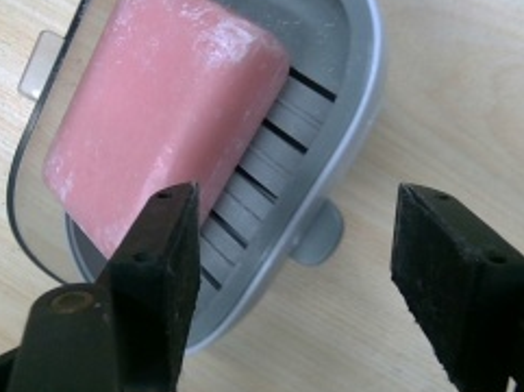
the pink soap bar length: 8 centimetres
distance from camera to the pink soap bar: 13 centimetres
the pink soap bar width across: 6 centimetres
